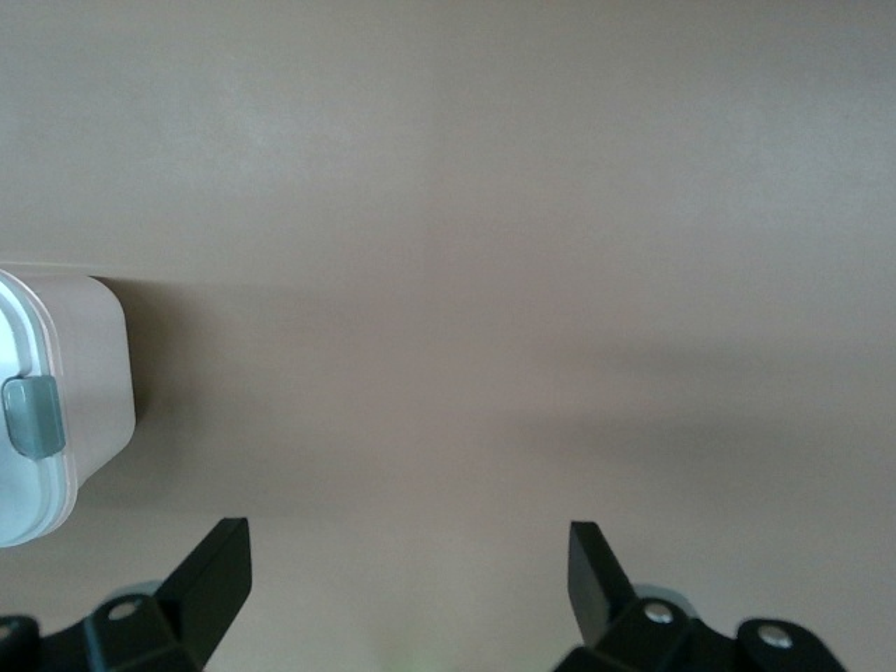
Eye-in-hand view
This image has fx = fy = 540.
Q: Find the box. Give the pixel, then the depth in cm.
A: (84, 378), 47.0 cm
